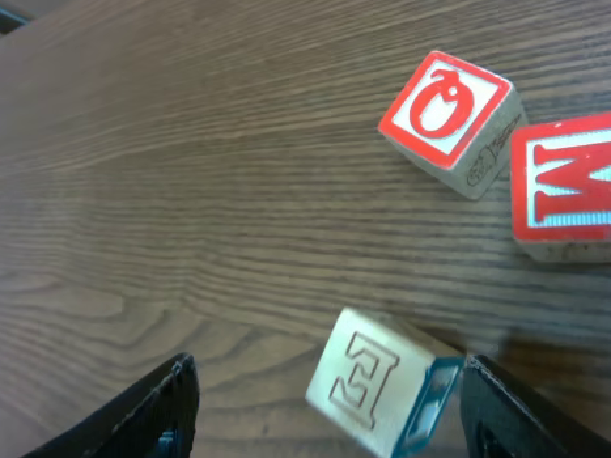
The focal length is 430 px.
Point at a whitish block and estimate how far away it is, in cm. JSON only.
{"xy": [387, 373], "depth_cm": 11.3}
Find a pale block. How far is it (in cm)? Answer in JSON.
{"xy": [588, 208], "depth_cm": 9.7}
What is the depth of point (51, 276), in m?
0.286
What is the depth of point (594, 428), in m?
0.111
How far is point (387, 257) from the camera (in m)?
0.155
